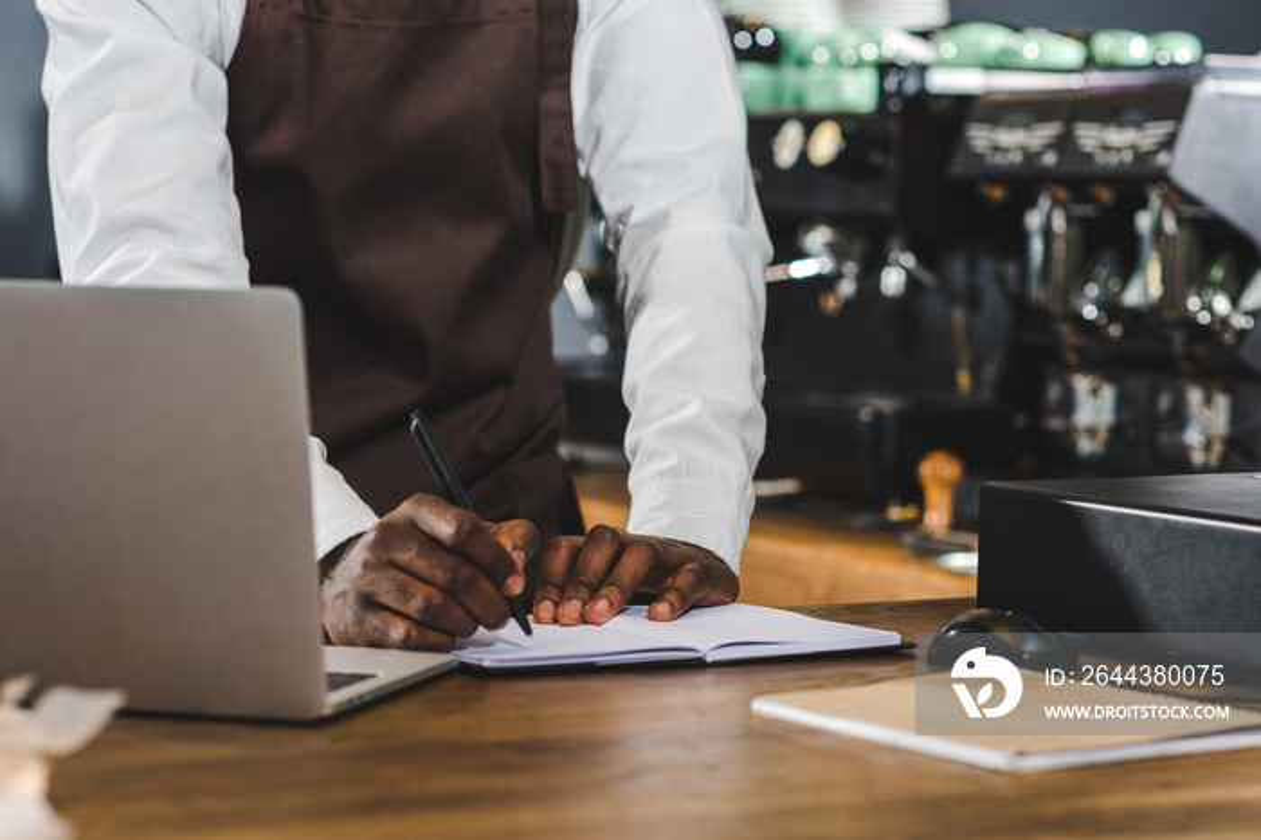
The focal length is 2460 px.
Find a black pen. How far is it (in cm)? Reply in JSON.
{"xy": [453, 491], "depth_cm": 135.2}
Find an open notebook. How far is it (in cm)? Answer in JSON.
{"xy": [669, 640], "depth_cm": 128.3}
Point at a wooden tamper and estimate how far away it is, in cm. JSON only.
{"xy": [939, 489], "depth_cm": 252.4}
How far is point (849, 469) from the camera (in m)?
2.667
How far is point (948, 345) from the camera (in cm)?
286.2
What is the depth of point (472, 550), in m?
1.252
